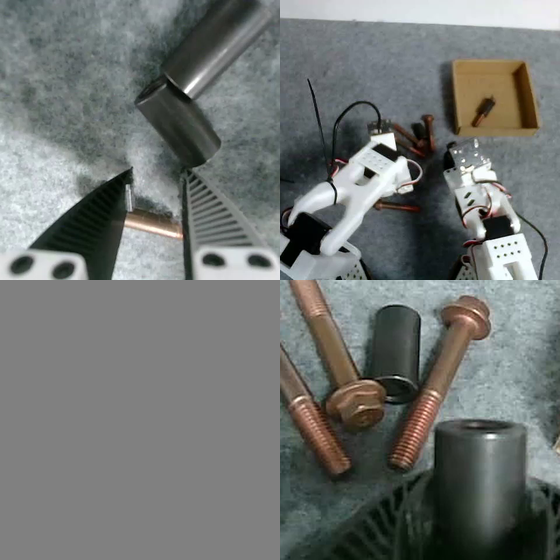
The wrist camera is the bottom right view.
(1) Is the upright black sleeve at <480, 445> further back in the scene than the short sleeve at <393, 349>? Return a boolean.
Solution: false
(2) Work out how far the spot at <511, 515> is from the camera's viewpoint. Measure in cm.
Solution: Roughly 11.6 centimeters.
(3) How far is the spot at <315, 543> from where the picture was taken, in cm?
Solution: Roughly 18.2 centimeters.
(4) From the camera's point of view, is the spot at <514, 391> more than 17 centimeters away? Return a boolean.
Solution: true
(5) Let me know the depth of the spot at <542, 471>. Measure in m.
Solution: I'd say 0.200 meters.
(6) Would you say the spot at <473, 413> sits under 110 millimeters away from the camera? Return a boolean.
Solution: false
